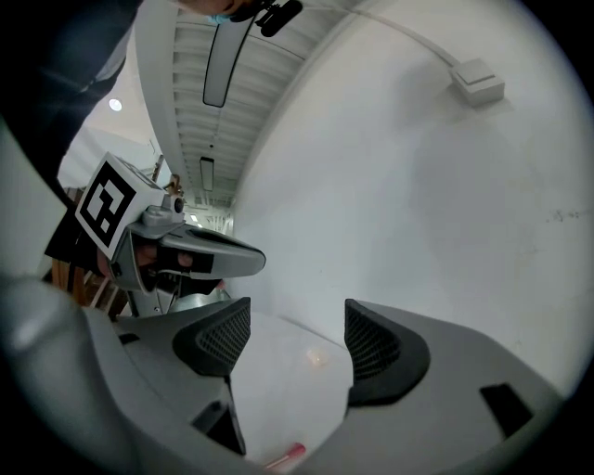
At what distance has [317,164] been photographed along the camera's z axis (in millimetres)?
496

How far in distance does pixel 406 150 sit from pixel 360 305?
334 millimetres

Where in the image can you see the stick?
[287, 455]

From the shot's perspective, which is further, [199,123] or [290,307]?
[199,123]

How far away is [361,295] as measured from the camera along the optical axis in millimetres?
312

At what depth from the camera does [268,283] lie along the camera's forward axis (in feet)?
2.678

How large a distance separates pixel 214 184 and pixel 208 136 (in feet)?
4.627

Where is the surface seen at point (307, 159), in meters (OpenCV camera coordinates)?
(0.037, -0.315, 0.557)

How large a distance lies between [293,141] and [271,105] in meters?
0.961

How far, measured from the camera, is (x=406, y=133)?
22.6cm

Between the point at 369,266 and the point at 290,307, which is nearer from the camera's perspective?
the point at 369,266

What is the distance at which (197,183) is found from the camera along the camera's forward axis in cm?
259.5

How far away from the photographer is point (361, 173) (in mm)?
336

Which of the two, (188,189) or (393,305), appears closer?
(393,305)

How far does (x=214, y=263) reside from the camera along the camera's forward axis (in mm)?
110

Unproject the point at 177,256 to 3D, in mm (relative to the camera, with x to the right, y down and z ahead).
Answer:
(-96, 18, 91)

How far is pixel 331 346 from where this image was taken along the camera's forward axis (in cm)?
34.9

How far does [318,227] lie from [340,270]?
16.1 cm
